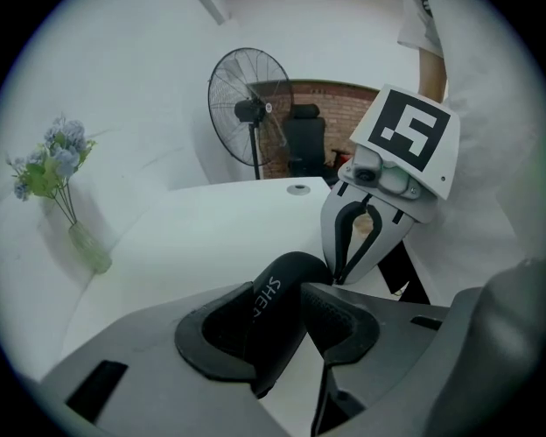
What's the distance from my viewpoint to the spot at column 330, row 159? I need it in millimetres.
approximately 1542 millimetres
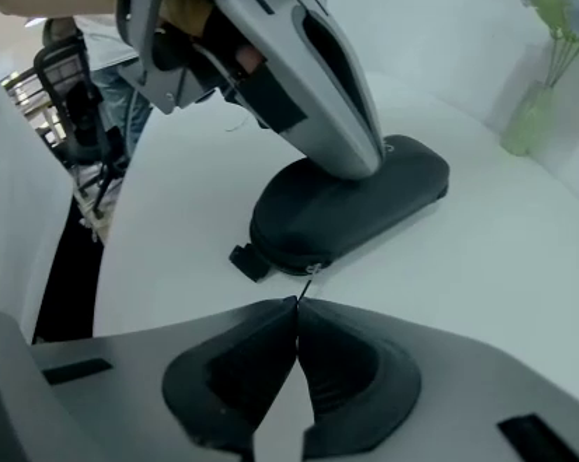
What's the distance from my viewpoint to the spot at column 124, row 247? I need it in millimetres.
approximately 150 millimetres
